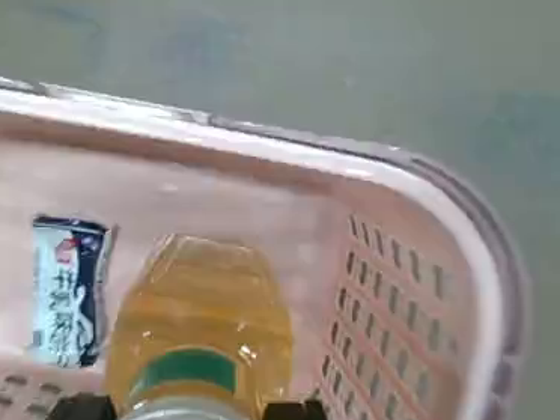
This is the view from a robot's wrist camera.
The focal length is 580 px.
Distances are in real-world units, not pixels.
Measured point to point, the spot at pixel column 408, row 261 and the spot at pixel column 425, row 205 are 7.1 cm apart.
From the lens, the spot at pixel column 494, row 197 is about 37.5 cm away.
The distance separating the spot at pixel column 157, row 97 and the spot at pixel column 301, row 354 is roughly 18.5 cm.
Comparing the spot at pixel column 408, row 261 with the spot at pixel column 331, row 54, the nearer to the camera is the spot at pixel column 408, row 261.
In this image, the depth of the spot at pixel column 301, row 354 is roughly 37.4 cm.
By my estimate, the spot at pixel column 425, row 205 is 19.6 cm from the camera.
